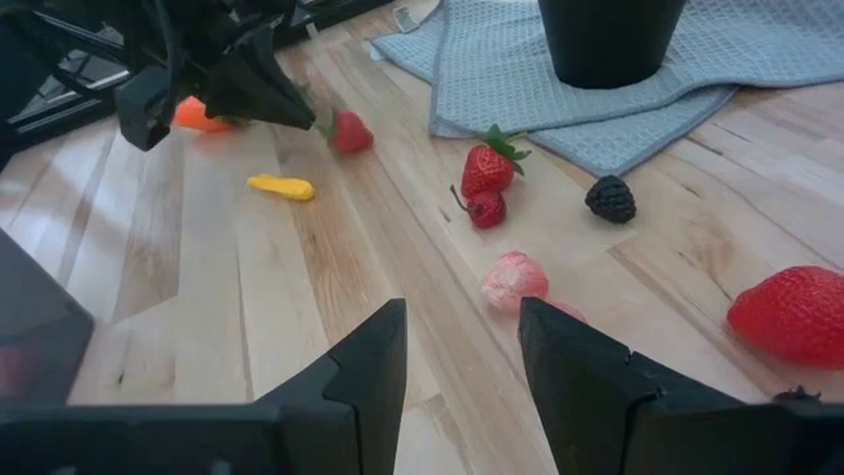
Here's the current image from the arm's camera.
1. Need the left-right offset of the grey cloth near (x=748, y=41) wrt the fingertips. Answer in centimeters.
right: 23.1 cm
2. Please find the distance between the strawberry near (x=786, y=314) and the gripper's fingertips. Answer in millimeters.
approximately 137 mm
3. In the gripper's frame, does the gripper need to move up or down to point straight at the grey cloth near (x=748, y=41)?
up
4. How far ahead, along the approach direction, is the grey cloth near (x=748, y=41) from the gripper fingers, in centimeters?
approximately 25.3 cm
